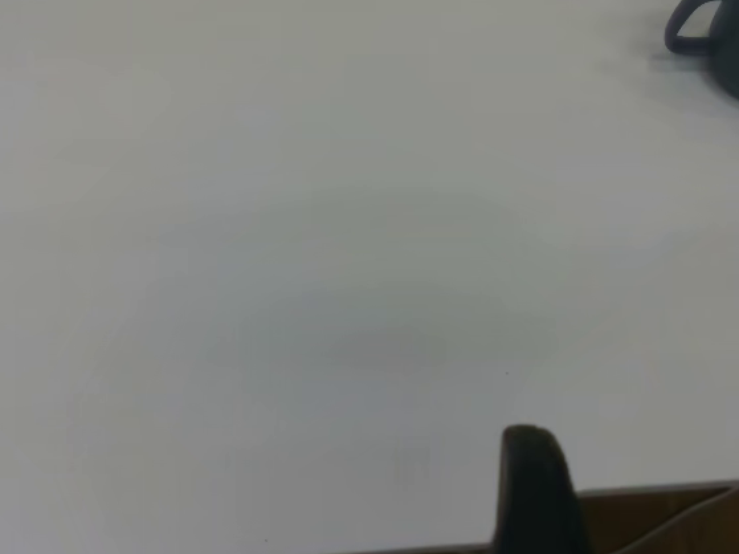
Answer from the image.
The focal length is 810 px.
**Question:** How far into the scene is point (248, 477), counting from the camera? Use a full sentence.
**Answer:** Seen from the camera, point (248, 477) lies at a depth of 18.4 inches.

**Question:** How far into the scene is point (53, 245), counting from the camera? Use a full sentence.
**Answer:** Seen from the camera, point (53, 245) lies at a depth of 21.3 inches.

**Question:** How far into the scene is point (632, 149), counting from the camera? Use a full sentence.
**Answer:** Seen from the camera, point (632, 149) lies at a depth of 22.1 inches.

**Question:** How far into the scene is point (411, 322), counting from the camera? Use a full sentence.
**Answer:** Seen from the camera, point (411, 322) lies at a depth of 20.0 inches.

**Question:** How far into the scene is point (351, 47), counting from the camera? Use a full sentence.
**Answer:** Seen from the camera, point (351, 47) lies at a depth of 24.0 inches.

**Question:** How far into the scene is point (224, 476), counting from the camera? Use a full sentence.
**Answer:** Seen from the camera, point (224, 476) lies at a depth of 18.5 inches.

